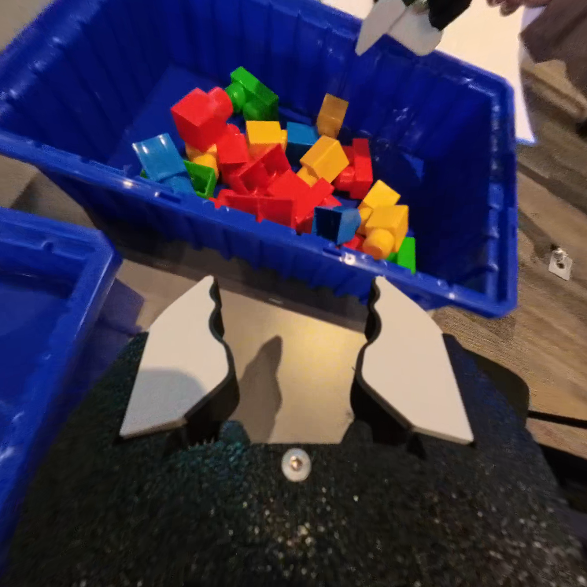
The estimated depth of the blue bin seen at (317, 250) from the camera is 17.7cm.
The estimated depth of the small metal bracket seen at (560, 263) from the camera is 137.5cm.
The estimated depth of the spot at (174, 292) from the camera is 25.1cm.
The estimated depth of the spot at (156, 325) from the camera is 9.0cm.
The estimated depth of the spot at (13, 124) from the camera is 18.2cm.
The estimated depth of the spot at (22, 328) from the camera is 21.9cm.
